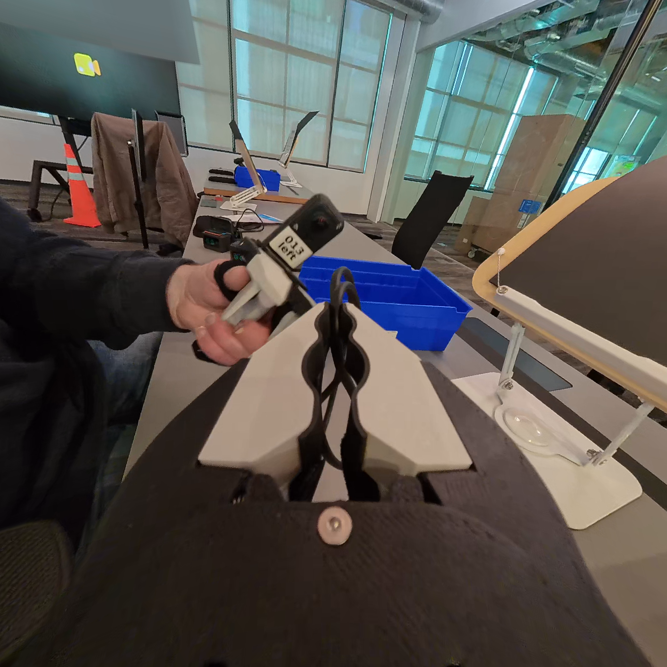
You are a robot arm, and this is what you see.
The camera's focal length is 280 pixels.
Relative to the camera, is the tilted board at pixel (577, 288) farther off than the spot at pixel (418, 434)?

yes

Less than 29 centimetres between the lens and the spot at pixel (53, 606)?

yes

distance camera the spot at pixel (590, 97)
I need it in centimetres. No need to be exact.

409 centimetres

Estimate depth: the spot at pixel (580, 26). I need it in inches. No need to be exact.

136 inches

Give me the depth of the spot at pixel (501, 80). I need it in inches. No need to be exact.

184 inches

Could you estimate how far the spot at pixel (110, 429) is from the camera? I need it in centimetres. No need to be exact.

36 centimetres

